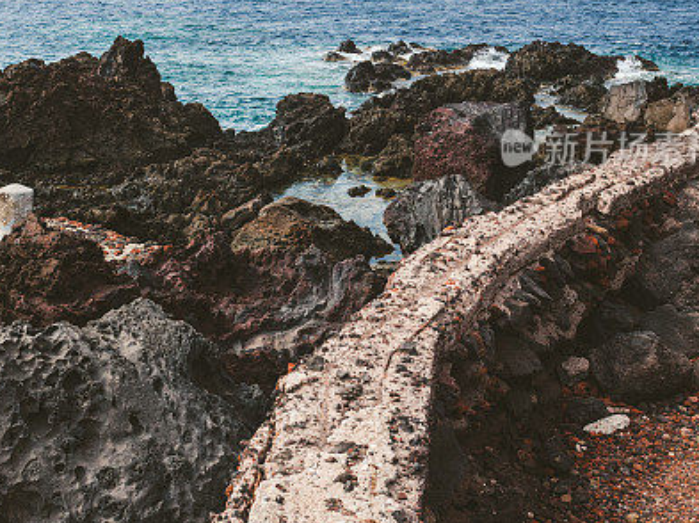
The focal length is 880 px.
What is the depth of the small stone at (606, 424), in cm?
568.0
